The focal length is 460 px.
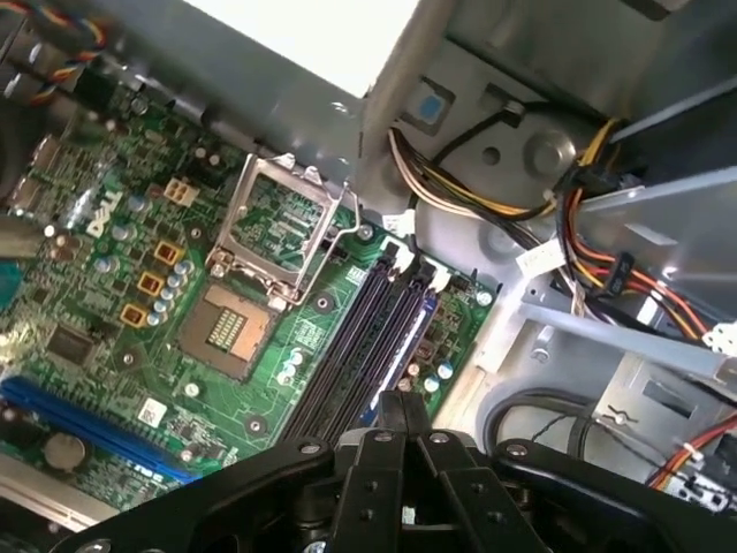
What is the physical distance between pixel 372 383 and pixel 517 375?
0.086 m

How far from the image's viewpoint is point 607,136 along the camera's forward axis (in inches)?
8.27

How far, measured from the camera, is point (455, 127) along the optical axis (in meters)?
0.246

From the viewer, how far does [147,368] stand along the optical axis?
0.777ft

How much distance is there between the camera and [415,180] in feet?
0.758

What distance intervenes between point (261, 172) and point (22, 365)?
16.3 centimetres

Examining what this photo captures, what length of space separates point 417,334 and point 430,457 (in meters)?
0.107

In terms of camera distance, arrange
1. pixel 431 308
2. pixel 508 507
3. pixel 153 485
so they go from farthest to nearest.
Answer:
pixel 153 485, pixel 431 308, pixel 508 507

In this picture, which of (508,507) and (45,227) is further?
(45,227)

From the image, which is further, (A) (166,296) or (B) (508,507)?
(A) (166,296)

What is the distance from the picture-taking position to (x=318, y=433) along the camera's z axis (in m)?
0.237

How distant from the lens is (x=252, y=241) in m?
0.235

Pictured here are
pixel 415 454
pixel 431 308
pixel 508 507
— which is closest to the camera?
pixel 508 507

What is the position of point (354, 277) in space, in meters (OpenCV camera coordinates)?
(-0.008, -0.003, 0.239)

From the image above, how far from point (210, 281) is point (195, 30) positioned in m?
0.143

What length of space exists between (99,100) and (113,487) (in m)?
0.199

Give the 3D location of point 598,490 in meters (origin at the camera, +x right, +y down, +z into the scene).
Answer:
(0.046, 0.042, 0.091)

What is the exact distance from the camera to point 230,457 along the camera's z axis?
0.241 metres

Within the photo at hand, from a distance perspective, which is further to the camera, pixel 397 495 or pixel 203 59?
pixel 203 59

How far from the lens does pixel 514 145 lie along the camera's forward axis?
0.816ft

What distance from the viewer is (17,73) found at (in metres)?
0.179

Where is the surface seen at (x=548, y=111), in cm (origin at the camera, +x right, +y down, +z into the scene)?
(9.8, -9.3, 24.6)

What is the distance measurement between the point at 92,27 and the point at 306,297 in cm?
14.4
